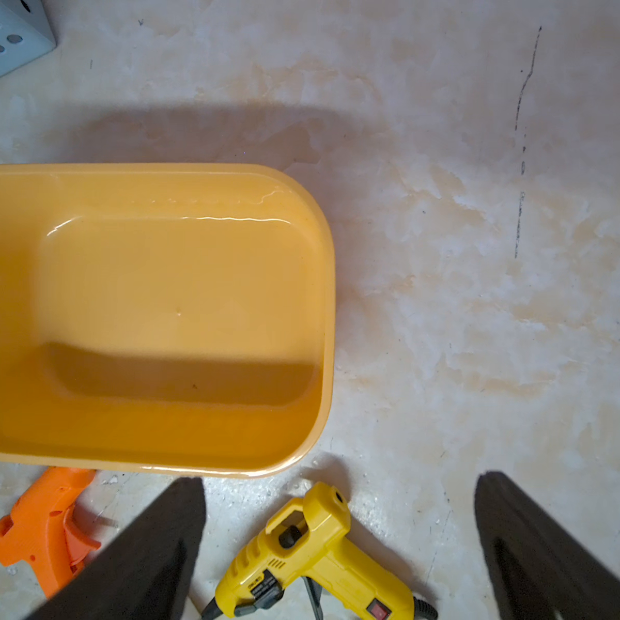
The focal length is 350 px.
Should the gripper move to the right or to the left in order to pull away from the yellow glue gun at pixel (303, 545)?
right
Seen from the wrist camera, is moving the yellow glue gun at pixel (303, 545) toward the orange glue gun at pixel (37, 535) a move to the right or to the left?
left
